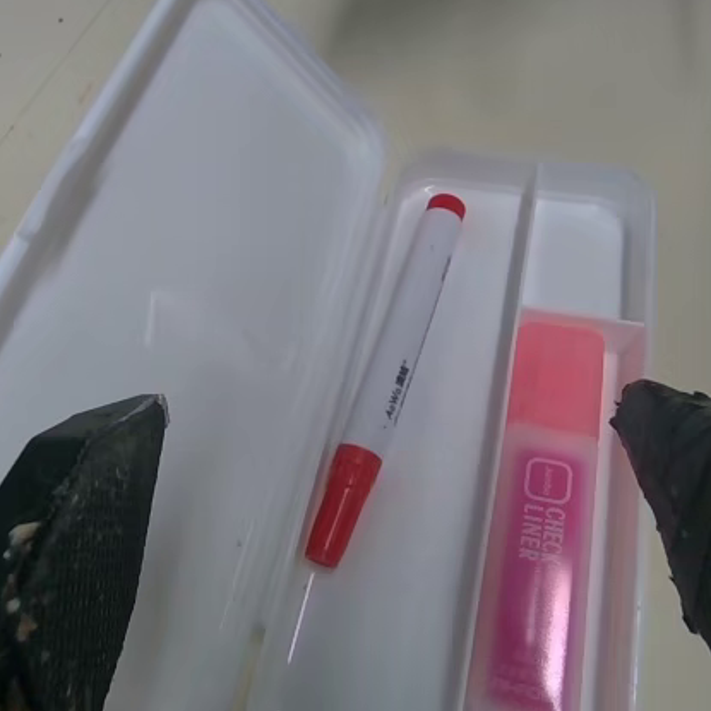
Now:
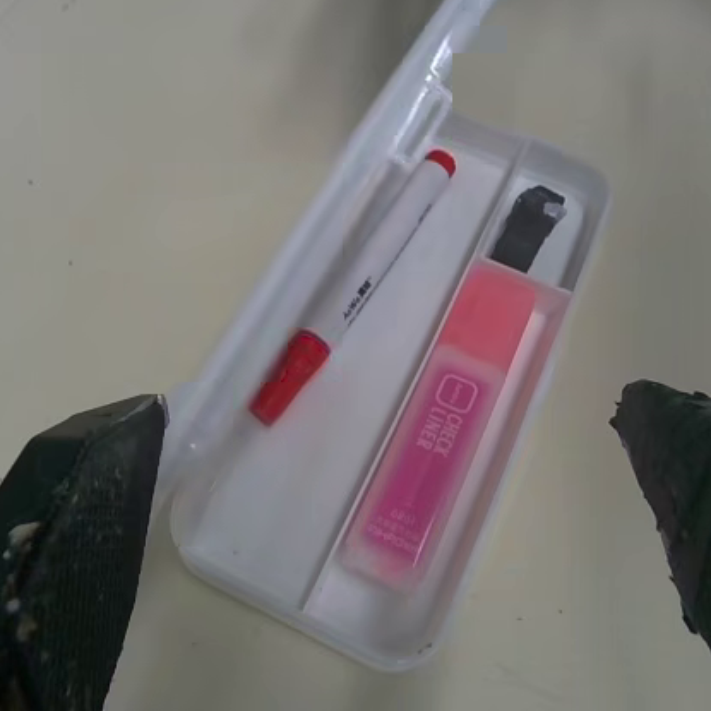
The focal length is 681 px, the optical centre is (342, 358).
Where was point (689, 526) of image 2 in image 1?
on the gripper
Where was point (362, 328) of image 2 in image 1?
[410, 424]
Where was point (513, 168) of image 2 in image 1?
[530, 194]
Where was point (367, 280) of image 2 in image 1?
[402, 364]
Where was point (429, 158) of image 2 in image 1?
[433, 205]
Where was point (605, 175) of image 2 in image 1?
[634, 177]
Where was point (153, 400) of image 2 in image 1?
on the gripper
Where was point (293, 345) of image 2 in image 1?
[337, 464]
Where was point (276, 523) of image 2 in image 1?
[374, 699]
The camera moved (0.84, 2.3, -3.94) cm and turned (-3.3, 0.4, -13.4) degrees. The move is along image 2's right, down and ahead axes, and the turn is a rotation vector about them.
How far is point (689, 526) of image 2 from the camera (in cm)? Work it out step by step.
Match in image 1: it moves with the camera, so can't triangulate
Depth ≈ 8.4 cm
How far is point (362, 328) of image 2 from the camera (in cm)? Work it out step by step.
Match in image 1: (410, 424)
Lens distortion: small
With the camera's turn undone = (410, 424) rotated by (3.3, -0.4, 13.4) degrees = (392, 398)
Disparity in y = 398 - 328 = 70 px
Pixels from centre = 398 - 358 = 40 px
Depth = (focal length · move down - pixels from centre · move ahead) / disparity = (681 · 2.3 - 40 · (-3.94)) / 70 = (1566.3 - (-157.6)) / 70 = 1723.9 / 70 = 24.6 cm
